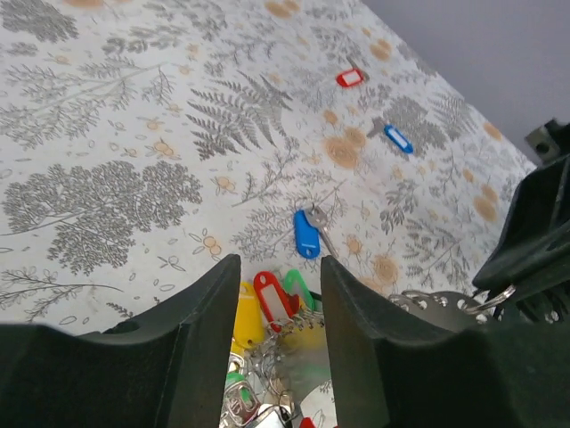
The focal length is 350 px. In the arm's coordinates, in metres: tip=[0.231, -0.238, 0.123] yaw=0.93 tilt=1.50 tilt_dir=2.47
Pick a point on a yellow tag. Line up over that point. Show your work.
Yellow tag: at (248, 330)
Going straight down, the gripper lands at: (212, 334)
Gap right in the image ≈ 0.022 m
Gap up in the image ≈ 0.003 m
Image right, in the arm's axes = (cos(yaw), sin(yaw)) = (cos(0.93), sin(0.93)) = (0.598, 0.802)
Image up, in the arm's axes = (-sin(yaw), cos(yaw)) = (-0.802, 0.598)
Move = gap right * image right + gap up * image up = 0.022 * (0.598, 0.802) + 0.003 * (-0.802, 0.598) = (0.011, 0.019) m
New position = tip + move = (0.231, -0.238) + (0.011, 0.019) = (0.242, -0.219) m
Distance to move = sqrt(0.011^2 + 0.019^2) = 0.022 m
Already lined up (within 0.02 m)? 0.022 >= 0.02, so no
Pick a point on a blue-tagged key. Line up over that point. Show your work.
Blue-tagged key: at (305, 234)
Going straight down, the gripper lands at: (212, 334)
Gap right in the image ≈ 0.069 m
Gap up in the image ≈ 0.094 m
Image right, in the arm's axes = (cos(yaw), sin(yaw)) = (cos(0.93), sin(0.93)) = (0.598, 0.802)
Image up, in the arm's axes = (-sin(yaw), cos(yaw)) = (-0.802, 0.598)
Move = gap right * image right + gap up * image up = 0.069 * (0.598, 0.802) + 0.094 * (-0.802, 0.598) = (-0.034, 0.112) m
New position = tip + move = (0.231, -0.238) + (-0.034, 0.112) = (0.197, -0.126) m
Distance to move = sqrt((-0.034)^2 + 0.112^2) = 0.117 m
Already lined up (within 0.02 m)? 0.117 >= 0.02, so no
